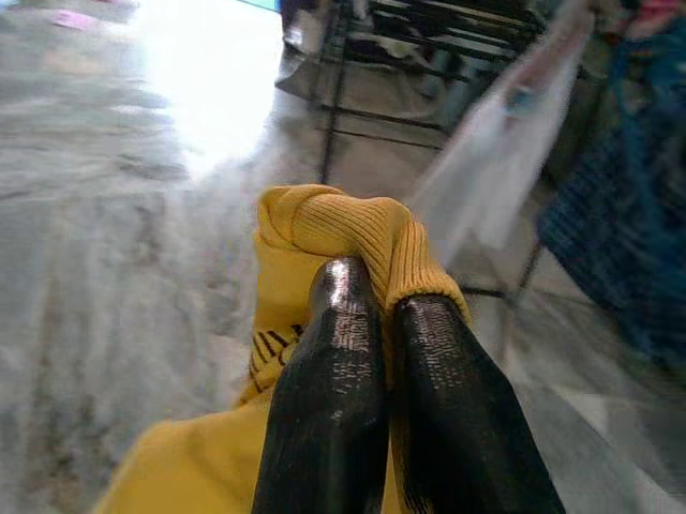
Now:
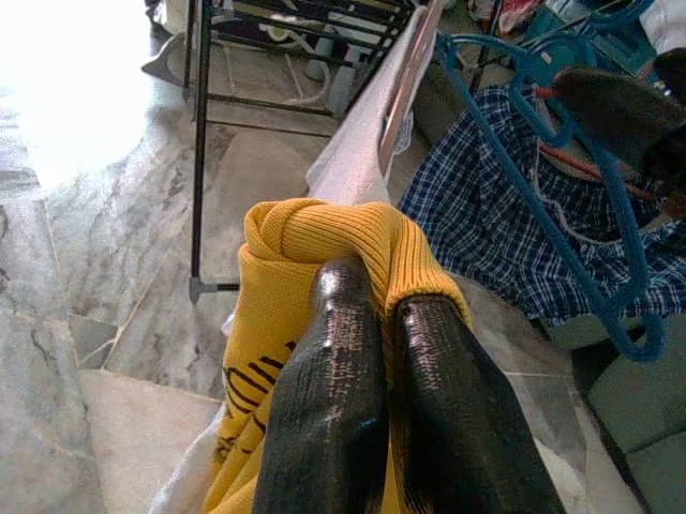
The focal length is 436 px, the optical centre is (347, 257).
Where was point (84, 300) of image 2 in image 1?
[215, 276]
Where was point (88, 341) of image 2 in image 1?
[215, 310]
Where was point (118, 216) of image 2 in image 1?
[247, 209]
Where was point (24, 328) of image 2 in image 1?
[168, 293]
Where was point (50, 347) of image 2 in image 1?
[187, 311]
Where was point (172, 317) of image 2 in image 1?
hidden
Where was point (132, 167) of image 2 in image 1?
[260, 168]
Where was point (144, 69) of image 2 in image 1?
[277, 84]
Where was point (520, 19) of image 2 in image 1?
[654, 30]
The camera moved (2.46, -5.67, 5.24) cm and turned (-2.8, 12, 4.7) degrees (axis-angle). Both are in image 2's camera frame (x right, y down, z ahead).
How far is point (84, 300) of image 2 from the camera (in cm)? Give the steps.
Match in image 1: (215, 276)
Lens distortion: small
Corrected for the turn = (215, 276) rotated by (2.8, -12, -4.7) degrees = (109, 271)
Shift in y = 271 - 300 = -29 px
Pixels from centre = 271 - 257 = 14 px
Depth = (focal length * move down - pixels from centre * move ahead) / shift = (436 * (-5.67) - 14 * 5.24) / (-29) = (-2472.12 - 73.36) / (-29) = -2545.48 / (-29) = 87.8 cm
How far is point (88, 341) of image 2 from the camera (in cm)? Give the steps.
Match in image 1: (215, 310)
Lens distortion: small
Corrected for the turn = (215, 310) rotated by (2.8, -12, -4.7) degrees = (113, 308)
Shift in y = 308 - 341 = -33 px
Pixels from centre = 308 - 257 = 51 px
Depth = (focal length * move down - pixels from centre * move ahead) / shift = (436 * (-5.67) - 51 * 5.24) / (-33) = (-2472.12 - 267.24) / (-33) = -2739.36 / (-33) = 83.0 cm
